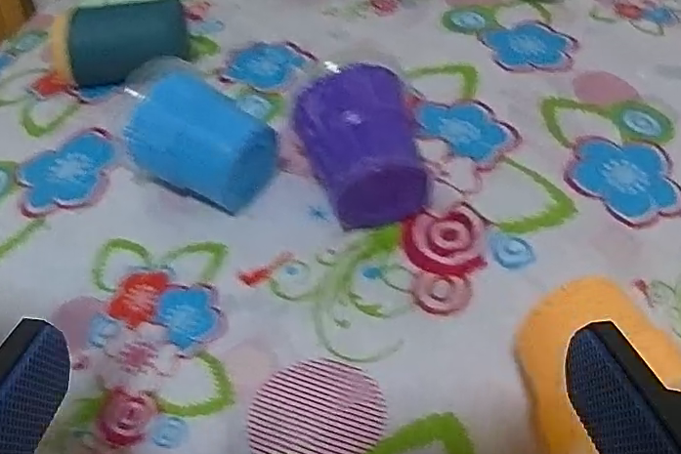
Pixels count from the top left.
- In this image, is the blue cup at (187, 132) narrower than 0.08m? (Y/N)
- Y
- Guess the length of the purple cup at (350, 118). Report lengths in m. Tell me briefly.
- 0.087m.
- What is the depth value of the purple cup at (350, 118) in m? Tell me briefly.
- It's about 0.316m away.
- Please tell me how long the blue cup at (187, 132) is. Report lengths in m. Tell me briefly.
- close to 0.087m
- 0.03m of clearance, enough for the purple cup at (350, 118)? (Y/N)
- N
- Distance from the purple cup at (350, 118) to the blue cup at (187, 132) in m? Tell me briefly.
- approx 0.090m
